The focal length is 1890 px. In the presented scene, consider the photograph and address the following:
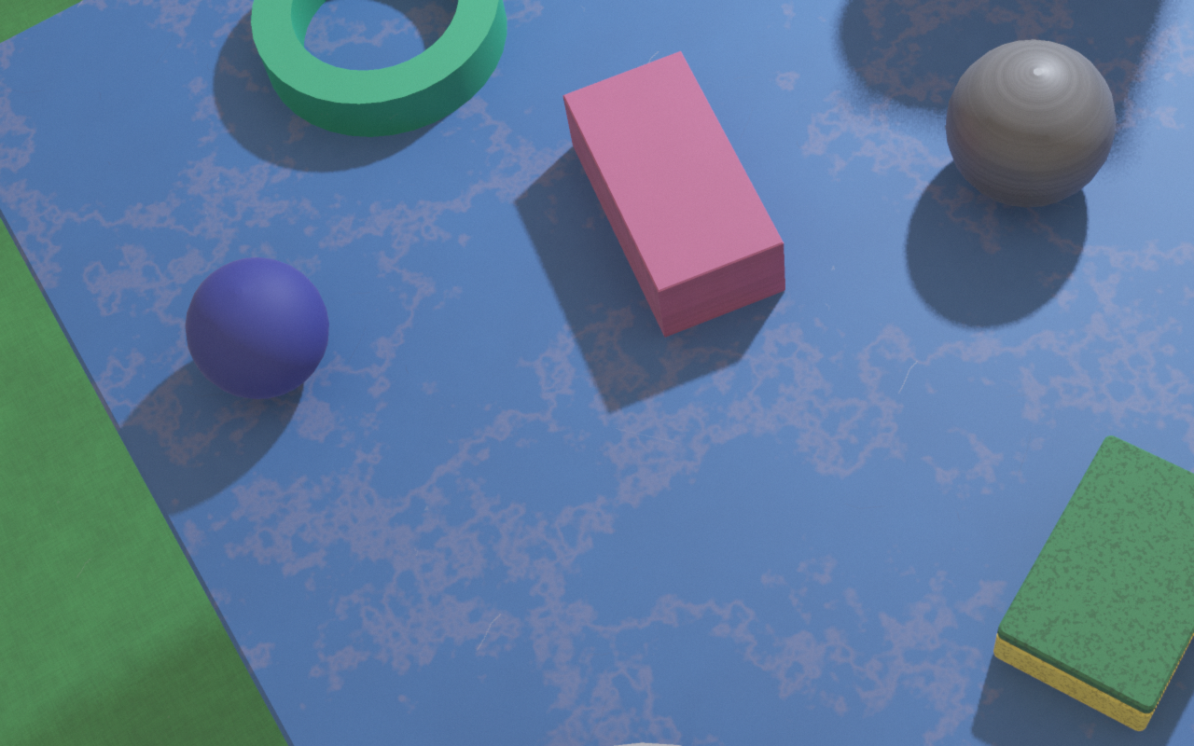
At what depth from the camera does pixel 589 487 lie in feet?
2.42

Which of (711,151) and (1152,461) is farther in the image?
(711,151)

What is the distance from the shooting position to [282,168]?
2.723 feet

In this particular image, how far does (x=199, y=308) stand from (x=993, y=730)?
340 mm

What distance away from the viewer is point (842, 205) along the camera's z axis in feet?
2.59

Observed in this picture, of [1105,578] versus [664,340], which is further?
[664,340]

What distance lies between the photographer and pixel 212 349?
733 millimetres

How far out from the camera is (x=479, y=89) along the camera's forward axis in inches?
33.05

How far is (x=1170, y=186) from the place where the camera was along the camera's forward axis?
77.6cm

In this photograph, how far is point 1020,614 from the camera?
26.24 inches

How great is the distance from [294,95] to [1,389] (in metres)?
0.94

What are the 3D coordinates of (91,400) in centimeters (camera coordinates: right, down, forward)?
(-44.1, 2.4, 164.9)

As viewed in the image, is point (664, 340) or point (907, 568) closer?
point (907, 568)

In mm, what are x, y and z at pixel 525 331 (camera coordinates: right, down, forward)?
(-29, -17, 776)

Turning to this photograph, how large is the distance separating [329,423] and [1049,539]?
11.29 inches

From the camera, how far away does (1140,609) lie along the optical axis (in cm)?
66.3

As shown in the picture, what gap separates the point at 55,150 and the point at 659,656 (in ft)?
1.21

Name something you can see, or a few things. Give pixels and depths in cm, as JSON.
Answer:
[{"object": "ball", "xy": [1030, 123], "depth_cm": 72.7}]
